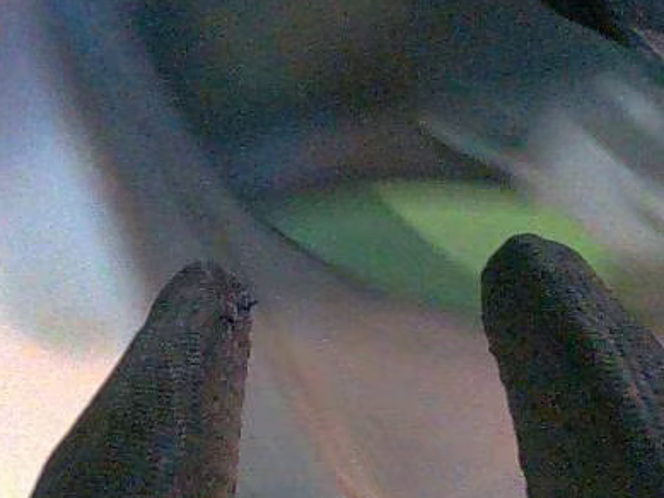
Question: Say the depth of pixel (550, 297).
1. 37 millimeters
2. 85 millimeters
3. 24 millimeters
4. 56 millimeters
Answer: 2

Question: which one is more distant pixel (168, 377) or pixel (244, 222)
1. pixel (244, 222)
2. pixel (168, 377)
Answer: 1

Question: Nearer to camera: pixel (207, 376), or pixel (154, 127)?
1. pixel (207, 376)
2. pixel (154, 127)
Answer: 1

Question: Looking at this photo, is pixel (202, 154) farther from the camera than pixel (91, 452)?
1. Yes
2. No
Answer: 1

